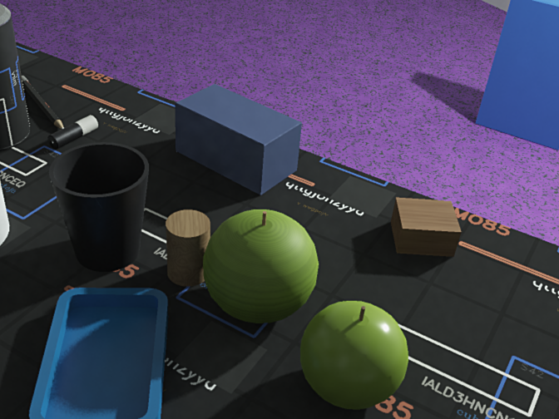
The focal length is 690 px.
distant one of the battery @ (72, 132), pixel (430, 191): Pixel (430, 191).
lens-to-cylinder @ (186, 246) distance: 48.3cm.
pixel (33, 90) camera range: 70.6cm.
more remote of the pencil @ (42, 103) and pixel (181, 248): The pencil @ (42, 103).
distance camera to the box @ (237, 137): 58.7cm.
